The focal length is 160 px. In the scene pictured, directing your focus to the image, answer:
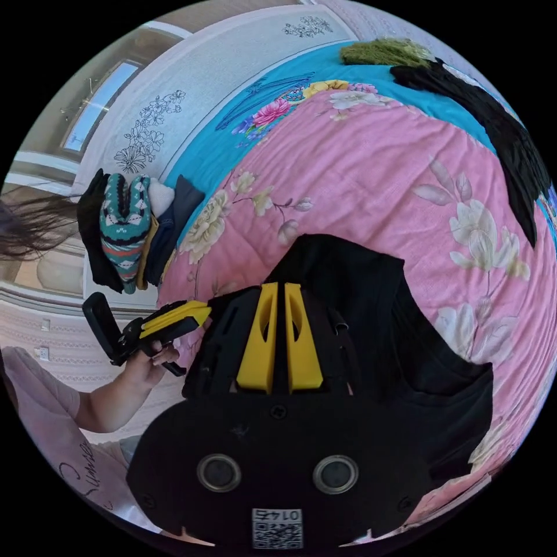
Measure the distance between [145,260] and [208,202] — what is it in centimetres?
29.1

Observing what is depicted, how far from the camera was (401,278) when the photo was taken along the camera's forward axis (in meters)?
0.151

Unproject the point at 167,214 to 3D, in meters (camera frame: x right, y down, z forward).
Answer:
(-0.350, -0.221, 0.432)

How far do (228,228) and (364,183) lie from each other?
0.259 m

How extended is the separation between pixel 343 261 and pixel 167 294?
0.479 meters

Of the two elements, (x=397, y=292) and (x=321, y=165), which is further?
(x=321, y=165)

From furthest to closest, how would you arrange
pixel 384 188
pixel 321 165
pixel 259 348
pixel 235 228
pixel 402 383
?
pixel 235 228 → pixel 321 165 → pixel 384 188 → pixel 402 383 → pixel 259 348

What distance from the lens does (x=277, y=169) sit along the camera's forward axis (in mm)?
274

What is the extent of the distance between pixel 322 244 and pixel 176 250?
17.70 inches

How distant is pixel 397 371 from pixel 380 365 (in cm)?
2.3

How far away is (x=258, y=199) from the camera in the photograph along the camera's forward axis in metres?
0.285

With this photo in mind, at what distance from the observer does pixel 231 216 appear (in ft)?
1.057

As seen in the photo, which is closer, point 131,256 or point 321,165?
point 321,165

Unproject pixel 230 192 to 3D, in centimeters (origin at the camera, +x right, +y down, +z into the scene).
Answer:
(-11.0, -21.7, 34.6)

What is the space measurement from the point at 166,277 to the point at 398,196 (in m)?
0.597

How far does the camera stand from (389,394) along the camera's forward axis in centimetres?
13.5

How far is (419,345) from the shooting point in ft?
0.429

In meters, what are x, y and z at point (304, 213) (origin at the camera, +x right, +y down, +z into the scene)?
(0.041, -0.102, 0.226)

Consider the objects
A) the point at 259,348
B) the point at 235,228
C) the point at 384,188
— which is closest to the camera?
the point at 259,348

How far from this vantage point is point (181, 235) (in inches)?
17.74

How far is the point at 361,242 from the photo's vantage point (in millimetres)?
179

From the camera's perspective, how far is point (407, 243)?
0.493 ft

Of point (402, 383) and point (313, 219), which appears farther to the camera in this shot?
point (313, 219)
